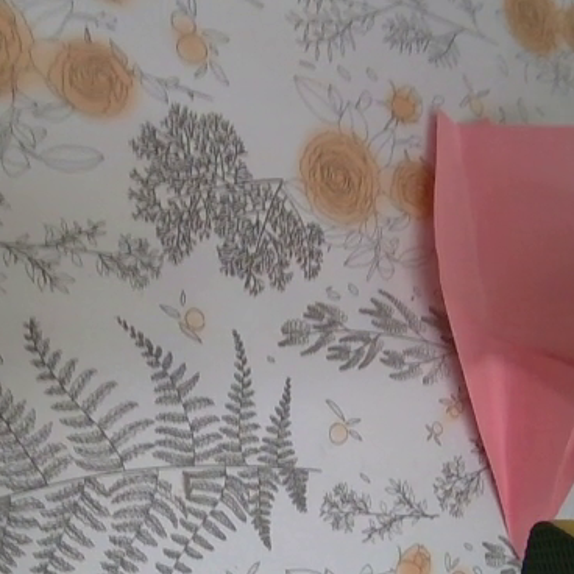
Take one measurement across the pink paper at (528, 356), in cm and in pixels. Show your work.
Real size ≈ 19.7 cm
Opposite edges: (515, 546), (544, 127)
Apparent size = √((544 - 515)² + (546 - 127)²) = 420 px
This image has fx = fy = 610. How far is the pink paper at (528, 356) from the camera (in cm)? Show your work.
Distance = focal length · real size / apparent size = 610 · 19.7 / 420 = 28.6 cm
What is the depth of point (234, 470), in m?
0.215
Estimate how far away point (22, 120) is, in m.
0.196
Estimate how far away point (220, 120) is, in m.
0.229
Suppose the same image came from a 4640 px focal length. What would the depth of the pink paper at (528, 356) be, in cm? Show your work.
Distance = focal length · real size / apparent size = 4640 · 19.7 / 420 = 217.6 cm
